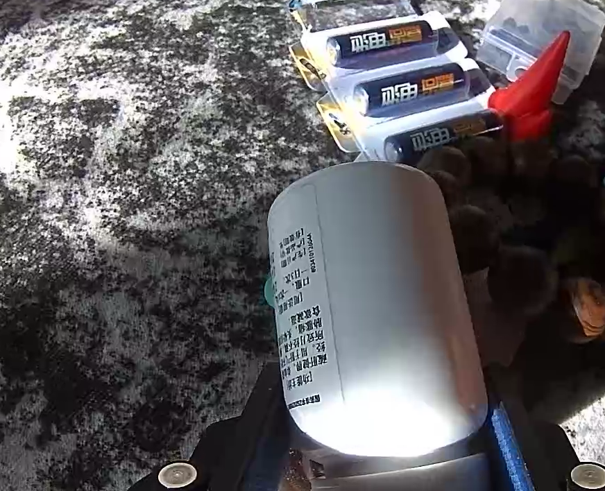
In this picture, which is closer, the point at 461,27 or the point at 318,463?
the point at 318,463

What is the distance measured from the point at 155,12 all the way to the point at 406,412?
0.217 meters

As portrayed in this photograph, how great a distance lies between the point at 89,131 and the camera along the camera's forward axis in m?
0.176

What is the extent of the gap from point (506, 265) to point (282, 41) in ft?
0.473

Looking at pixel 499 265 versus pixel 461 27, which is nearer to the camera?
pixel 499 265

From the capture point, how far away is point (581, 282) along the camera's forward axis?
0.396 feet

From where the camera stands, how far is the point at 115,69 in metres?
0.195

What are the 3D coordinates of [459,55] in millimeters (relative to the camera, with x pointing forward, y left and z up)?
(201, -69, 86)

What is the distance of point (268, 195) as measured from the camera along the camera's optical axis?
0.166 m

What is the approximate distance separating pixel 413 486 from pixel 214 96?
15.8 cm

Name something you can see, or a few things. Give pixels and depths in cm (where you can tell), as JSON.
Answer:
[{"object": "wooden beads", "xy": [535, 250]}, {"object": "white bottle", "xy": [376, 299], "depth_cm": 9.5}]

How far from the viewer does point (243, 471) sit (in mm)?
80

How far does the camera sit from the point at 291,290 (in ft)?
0.347

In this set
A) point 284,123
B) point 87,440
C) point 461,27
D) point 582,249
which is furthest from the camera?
point 461,27

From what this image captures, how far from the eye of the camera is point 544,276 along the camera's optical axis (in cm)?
12.0

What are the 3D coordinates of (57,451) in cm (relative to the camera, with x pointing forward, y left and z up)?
(12.0, 7.2, -5.8)

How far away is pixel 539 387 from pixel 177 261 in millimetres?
120

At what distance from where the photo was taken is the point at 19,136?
174 millimetres
